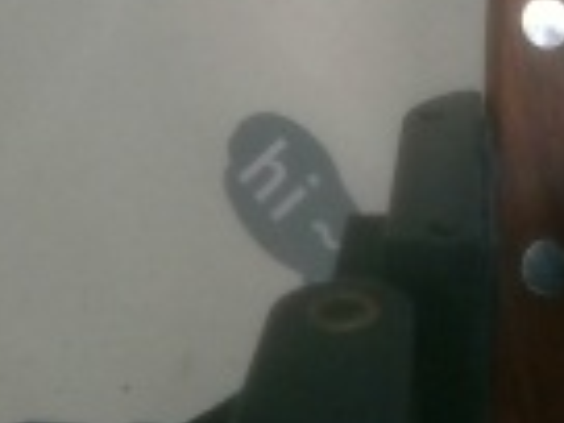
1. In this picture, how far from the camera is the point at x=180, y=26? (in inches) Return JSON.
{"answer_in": 6.7}
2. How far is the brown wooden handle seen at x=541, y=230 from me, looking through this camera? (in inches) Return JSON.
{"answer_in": 3.4}
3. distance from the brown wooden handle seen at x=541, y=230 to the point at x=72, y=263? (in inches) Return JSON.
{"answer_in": 4.2}
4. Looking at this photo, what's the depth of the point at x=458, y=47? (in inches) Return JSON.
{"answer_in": 6.1}
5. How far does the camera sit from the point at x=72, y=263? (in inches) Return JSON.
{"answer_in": 6.8}
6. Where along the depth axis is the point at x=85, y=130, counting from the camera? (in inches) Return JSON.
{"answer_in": 6.8}
